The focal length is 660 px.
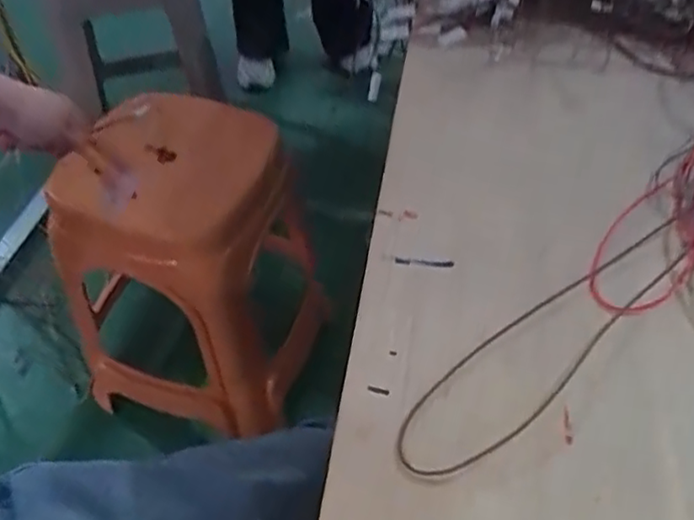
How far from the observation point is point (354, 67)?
1470mm

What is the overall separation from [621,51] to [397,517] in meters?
0.483

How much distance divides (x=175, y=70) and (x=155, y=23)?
0.321 ft

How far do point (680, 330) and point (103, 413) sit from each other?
101.7 cm

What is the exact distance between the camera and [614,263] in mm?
431

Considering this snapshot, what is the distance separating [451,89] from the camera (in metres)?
0.619

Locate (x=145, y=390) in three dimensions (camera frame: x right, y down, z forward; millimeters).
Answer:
(-303, 196, 997)

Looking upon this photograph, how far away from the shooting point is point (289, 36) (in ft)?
5.414

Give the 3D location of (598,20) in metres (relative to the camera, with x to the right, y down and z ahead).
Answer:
(0.225, -0.214, 0.594)

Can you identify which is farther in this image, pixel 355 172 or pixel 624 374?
pixel 355 172

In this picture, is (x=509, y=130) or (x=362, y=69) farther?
(x=362, y=69)

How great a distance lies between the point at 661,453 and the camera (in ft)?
1.134

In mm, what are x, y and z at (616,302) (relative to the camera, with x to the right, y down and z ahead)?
(167, 26, 411)

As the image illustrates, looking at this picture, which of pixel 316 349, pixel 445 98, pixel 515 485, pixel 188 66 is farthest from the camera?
pixel 188 66

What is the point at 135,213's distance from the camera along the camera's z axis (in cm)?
83.9

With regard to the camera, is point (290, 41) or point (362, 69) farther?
point (290, 41)

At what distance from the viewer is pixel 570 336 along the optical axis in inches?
15.43

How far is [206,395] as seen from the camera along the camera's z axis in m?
0.981

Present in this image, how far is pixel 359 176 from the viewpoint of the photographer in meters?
1.424

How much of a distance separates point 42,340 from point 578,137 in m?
1.005

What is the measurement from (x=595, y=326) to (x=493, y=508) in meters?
0.134

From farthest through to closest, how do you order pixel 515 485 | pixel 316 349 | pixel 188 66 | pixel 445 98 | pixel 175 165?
pixel 188 66, pixel 316 349, pixel 175 165, pixel 445 98, pixel 515 485

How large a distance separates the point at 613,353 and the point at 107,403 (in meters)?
0.921
